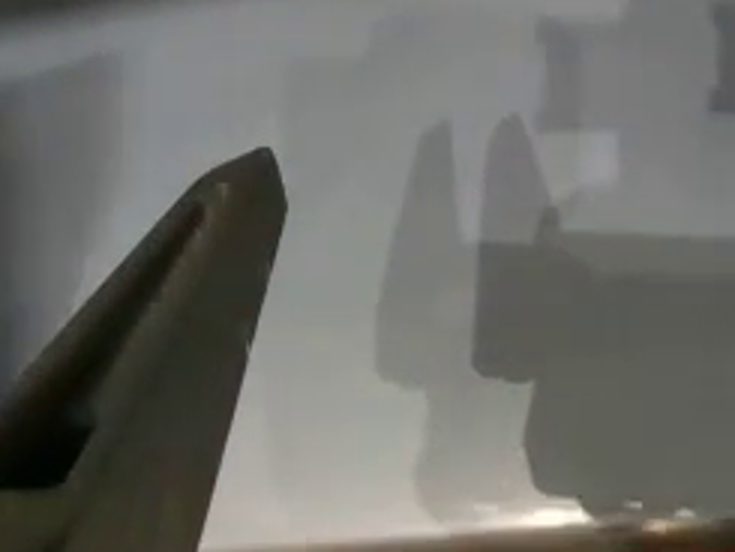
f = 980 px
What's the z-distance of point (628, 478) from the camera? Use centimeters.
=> 19.9 centimeters
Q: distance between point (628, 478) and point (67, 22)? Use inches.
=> 7.1 inches
